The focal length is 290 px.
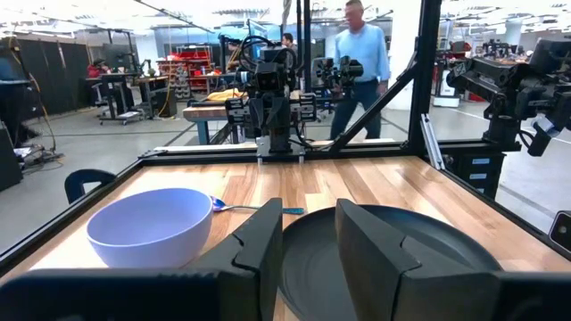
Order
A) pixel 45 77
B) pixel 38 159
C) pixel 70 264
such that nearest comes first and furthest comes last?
pixel 70 264 → pixel 38 159 → pixel 45 77

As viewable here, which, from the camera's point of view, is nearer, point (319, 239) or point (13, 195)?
point (319, 239)

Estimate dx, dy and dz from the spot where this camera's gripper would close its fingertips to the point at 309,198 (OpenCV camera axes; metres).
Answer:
(0.032, 0.050, 0.454)

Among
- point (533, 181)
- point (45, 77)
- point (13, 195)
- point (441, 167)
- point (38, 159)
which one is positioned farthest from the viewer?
point (45, 77)

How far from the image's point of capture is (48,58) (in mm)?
4385

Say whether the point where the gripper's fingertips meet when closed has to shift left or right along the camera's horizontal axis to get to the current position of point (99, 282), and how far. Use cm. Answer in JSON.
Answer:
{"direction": "left", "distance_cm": 3.3}

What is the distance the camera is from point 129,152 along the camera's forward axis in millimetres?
3646

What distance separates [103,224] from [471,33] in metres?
5.09

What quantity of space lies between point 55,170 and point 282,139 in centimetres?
394.2

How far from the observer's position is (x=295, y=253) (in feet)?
1.25

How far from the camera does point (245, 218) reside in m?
0.50

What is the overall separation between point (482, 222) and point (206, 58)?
5043 millimetres

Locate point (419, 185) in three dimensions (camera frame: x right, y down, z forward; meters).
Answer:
(0.275, 0.048, 0.599)

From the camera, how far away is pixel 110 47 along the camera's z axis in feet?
15.69

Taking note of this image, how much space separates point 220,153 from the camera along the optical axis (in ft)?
2.71

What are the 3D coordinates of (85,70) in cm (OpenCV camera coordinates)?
(-347.6, -158.3, 491.4)

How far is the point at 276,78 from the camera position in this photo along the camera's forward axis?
1.997 feet

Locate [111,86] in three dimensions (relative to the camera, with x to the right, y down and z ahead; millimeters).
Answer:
(-2989, -1289, 4857)

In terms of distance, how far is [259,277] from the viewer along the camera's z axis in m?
0.06

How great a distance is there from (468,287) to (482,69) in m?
1.05

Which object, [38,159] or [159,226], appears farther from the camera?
[38,159]

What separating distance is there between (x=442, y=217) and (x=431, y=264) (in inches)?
19.02

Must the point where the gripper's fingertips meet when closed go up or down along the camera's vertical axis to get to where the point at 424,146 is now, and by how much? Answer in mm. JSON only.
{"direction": "up", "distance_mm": 62}

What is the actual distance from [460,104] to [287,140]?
5.16m

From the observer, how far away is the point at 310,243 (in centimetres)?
40.3

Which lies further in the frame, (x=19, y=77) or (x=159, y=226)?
(x=19, y=77)

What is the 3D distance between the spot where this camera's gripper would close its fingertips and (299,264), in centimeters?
28.0
